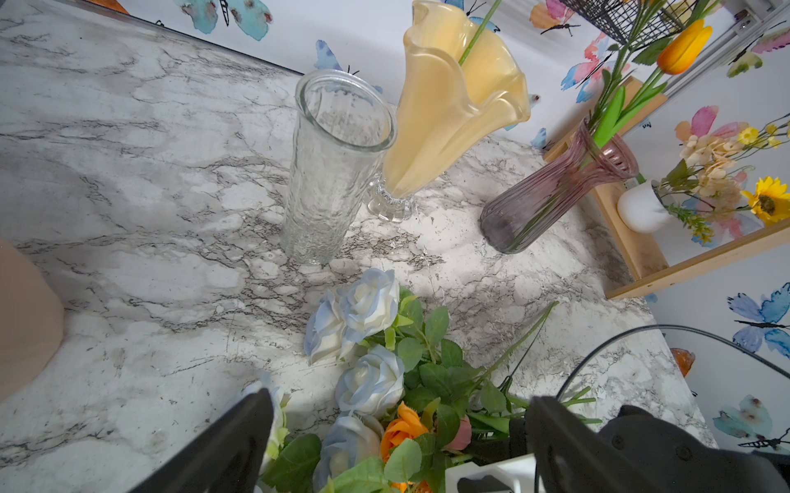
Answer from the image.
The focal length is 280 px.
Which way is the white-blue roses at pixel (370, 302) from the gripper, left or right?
Left.

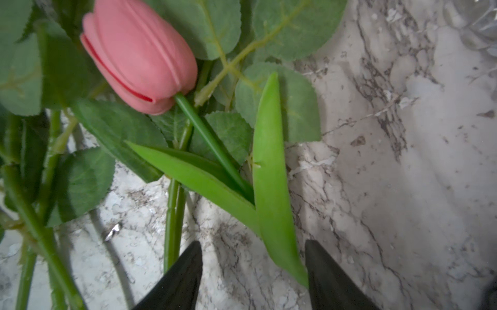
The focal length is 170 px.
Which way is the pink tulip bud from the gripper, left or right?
Left.

